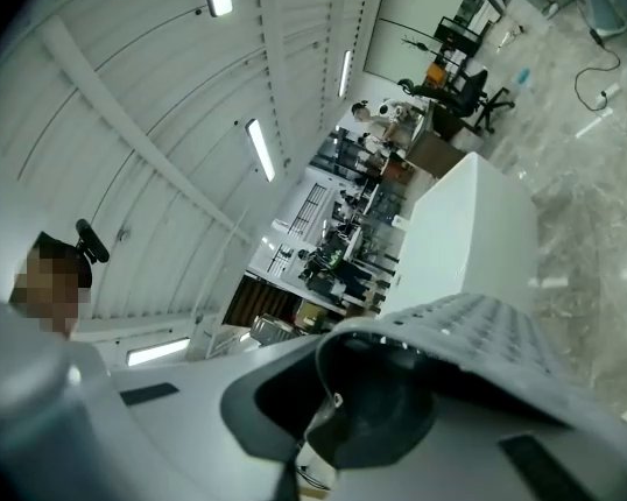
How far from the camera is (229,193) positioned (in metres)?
2.588

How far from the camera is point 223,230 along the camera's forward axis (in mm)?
2797

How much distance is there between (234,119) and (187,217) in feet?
4.588

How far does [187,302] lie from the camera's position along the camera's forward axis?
2.560 metres

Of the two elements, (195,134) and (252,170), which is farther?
(252,170)

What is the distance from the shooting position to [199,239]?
2.398 metres

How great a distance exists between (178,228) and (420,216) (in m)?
2.618

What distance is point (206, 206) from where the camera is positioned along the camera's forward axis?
208.7 cm

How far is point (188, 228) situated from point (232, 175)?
3.312 feet

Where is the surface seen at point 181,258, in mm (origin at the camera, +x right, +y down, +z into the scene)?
(-1830, 108, 2175)

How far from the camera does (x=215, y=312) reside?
10.888 feet

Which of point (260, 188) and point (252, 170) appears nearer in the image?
point (252, 170)

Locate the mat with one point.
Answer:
[492,333]

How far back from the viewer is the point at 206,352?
3233 mm

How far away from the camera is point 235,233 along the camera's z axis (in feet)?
9.996

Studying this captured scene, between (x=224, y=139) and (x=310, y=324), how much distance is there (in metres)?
3.308

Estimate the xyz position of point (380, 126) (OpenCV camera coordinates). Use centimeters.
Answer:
(86.6, -169.1, 196.0)
